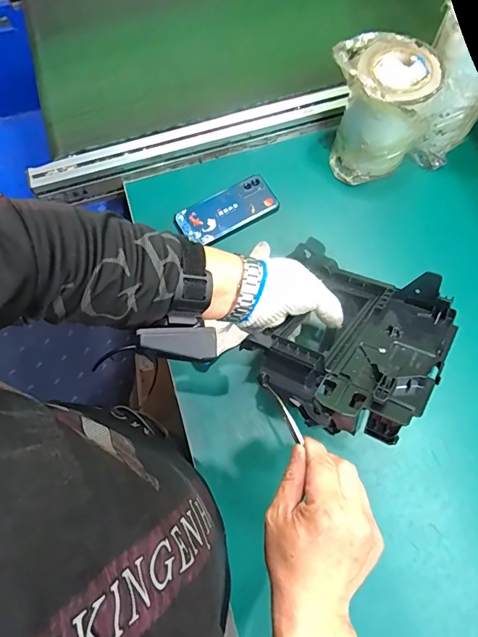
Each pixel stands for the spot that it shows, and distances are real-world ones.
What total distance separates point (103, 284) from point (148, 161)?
17.47 inches

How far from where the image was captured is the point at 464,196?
70.4cm

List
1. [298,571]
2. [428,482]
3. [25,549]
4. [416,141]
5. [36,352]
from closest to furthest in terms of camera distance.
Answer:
[25,549] < [298,571] < [428,482] < [416,141] < [36,352]

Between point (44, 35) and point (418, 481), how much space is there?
982 millimetres

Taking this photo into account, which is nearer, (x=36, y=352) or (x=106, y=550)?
(x=106, y=550)

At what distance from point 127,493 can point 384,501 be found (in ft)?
1.395

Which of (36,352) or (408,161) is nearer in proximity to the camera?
(408,161)

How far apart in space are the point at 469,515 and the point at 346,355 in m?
0.331

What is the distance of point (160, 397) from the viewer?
1309 mm

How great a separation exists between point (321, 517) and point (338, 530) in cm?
1.5

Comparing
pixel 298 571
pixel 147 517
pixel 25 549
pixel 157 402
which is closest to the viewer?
pixel 25 549

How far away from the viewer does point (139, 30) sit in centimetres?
78.6

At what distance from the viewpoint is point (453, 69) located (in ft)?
1.904

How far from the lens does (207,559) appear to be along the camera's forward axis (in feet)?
0.944

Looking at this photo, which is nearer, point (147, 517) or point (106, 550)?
point (106, 550)

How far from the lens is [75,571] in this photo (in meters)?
0.174

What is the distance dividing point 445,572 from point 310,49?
893 millimetres

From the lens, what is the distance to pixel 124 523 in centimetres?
21.6

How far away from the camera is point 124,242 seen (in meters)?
0.325

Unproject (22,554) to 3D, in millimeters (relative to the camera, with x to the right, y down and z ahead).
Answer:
(-81, 88, 154)

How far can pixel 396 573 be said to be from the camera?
20.28 inches

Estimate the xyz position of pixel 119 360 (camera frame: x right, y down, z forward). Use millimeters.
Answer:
(-231, 82, 793)

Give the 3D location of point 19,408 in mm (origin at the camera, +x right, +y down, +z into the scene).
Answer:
(-104, 43, 195)
